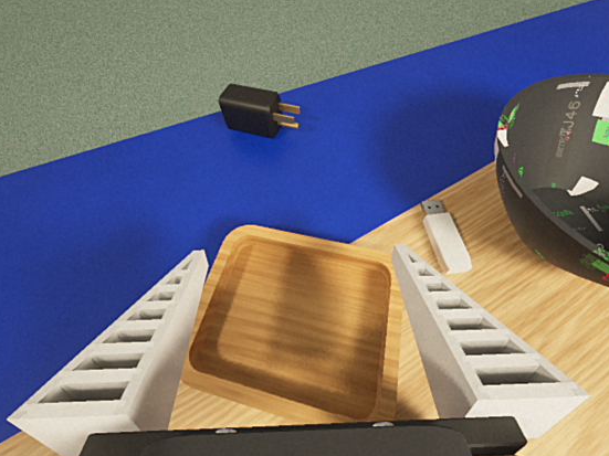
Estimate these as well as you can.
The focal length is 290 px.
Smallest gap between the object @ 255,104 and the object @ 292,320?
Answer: 9.2 cm
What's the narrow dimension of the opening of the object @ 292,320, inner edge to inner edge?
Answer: 7.3 cm
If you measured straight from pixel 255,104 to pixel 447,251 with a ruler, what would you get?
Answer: 16.8 cm
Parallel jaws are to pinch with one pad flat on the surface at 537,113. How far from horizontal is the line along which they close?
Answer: 25 deg
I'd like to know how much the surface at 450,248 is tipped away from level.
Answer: 0 deg
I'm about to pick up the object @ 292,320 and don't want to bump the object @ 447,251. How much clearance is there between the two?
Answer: 3.0 cm
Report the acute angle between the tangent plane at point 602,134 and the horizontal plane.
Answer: 59 deg
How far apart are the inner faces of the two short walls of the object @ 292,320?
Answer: 9.2 cm
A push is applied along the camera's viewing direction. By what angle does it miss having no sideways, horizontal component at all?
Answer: 28 deg
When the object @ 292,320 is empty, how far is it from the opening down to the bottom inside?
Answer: 1.4 cm
